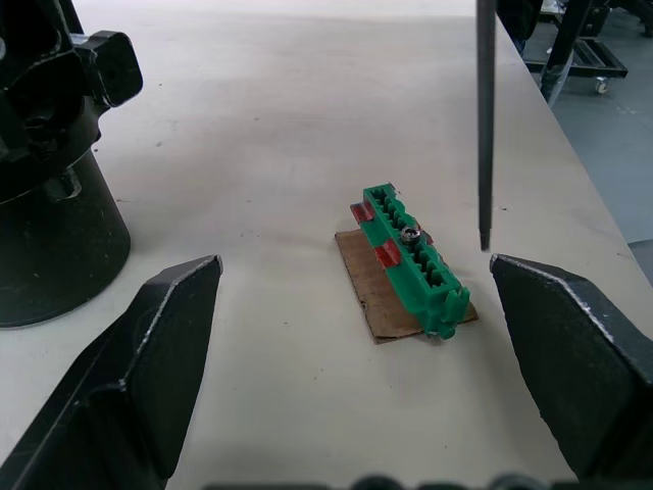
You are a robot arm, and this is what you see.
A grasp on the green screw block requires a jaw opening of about 0.013 m.
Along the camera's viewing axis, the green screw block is 0.090 m out.
